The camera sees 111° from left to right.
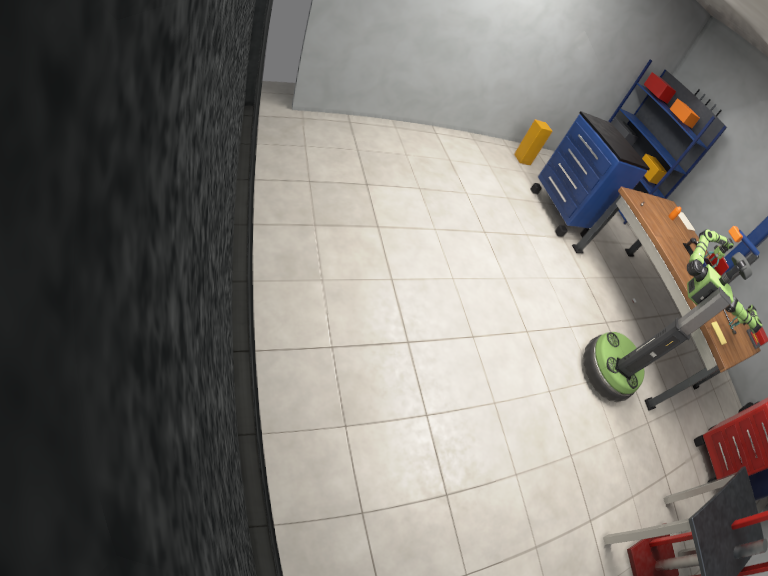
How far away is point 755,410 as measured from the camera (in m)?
2.15

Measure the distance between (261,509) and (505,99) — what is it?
14.902 ft

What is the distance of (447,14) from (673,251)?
2975 mm

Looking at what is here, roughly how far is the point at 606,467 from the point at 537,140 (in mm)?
3449

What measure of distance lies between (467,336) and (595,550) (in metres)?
1.80

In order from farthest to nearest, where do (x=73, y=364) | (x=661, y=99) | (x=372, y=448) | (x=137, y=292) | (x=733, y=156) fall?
(x=661, y=99) → (x=733, y=156) → (x=372, y=448) → (x=137, y=292) → (x=73, y=364)

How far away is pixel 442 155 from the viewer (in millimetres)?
3944

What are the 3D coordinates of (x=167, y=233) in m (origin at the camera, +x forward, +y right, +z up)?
(0.422, -0.259, 0.065)

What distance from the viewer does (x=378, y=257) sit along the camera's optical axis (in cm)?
289.1

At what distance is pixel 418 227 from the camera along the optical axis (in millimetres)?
3196

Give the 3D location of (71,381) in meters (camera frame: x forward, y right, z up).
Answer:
(0.155, -0.161, -0.048)

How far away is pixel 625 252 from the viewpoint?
401.6 centimetres

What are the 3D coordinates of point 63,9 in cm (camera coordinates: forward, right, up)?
(10.5, -14.6, 12.7)

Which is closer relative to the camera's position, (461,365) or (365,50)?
(461,365)

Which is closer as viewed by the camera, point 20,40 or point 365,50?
point 20,40

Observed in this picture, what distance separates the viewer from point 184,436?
457 millimetres

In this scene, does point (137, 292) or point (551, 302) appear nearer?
point (137, 292)

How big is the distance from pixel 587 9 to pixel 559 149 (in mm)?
1700

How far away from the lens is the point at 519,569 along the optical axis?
183.5cm

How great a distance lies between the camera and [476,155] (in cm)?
415.3

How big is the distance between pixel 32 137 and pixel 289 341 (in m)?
2.28

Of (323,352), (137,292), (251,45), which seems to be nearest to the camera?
(137,292)

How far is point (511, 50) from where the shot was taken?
353.0 centimetres
